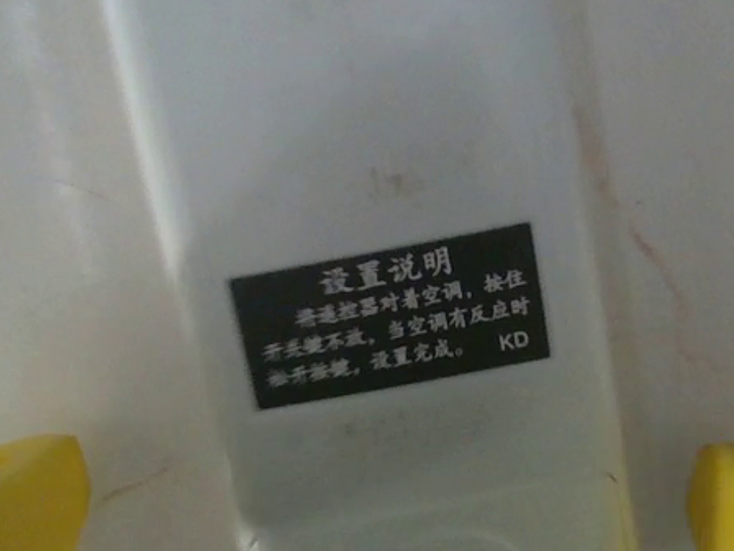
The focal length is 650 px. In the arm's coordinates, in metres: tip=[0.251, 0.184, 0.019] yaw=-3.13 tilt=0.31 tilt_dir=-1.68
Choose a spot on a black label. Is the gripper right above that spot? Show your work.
Black label: pixel (441, 309)
Spot straight below the gripper: (387, 469)
Error right in the image ≈ 0.005 m
Error up in the image ≈ 0.027 m
Image right, in the arm's axes = (cos(yaw), sin(yaw)) = (cos(-3.13), sin(-3.13)) = (-1.000, -0.012)
Image up, in the arm's axes = (-sin(yaw), cos(yaw)) = (0.012, -1.000)
Move = error right · image right + error up · image up = 0.005 · (-1.000, -0.012) + 0.027 · (0.012, -1.000) = (-0.005, -0.027) m
Target = tip + move = (0.251, 0.184) + (-0.005, -0.027) = (0.246, 0.157) m
Distance to move = √((-0.005)² + (-0.027)²) = 0.027 m
Lined up (within 0.02 m)? 0.027 ≥ 0.02, so no
